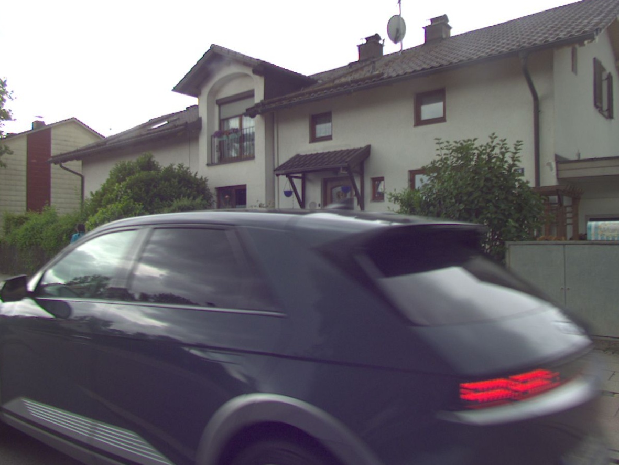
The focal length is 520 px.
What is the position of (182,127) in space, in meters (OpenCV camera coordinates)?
(-4.19, -3.35, 16.79)

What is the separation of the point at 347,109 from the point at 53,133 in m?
25.1

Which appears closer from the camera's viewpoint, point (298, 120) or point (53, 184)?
point (298, 120)

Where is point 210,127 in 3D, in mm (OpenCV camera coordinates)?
(-3273, -3356, 16981)

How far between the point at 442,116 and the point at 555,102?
246 cm

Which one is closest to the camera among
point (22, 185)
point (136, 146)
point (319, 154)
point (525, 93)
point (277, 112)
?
point (525, 93)

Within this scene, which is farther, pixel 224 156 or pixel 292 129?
pixel 224 156

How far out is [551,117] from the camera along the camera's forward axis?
35.5 ft

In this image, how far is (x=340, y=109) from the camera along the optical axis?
548 inches

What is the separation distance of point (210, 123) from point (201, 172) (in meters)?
1.63

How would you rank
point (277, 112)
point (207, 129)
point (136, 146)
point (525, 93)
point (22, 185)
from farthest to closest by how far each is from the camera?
point (22, 185)
point (136, 146)
point (207, 129)
point (277, 112)
point (525, 93)

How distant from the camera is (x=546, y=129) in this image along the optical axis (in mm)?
10873

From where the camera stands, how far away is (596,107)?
13.7m

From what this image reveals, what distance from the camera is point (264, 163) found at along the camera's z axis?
1517 cm

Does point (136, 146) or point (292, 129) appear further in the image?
point (136, 146)

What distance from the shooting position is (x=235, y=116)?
16.6 m

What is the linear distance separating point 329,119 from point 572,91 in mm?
5808

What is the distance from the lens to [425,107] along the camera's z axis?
12.7m

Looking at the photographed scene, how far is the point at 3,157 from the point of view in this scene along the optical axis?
29.4 m

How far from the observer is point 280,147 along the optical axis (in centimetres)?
1527

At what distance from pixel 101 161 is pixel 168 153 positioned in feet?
15.4

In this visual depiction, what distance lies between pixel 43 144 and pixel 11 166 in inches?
98.5

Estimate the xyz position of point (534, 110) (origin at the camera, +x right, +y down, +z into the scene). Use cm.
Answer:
(457, -243, 1105)
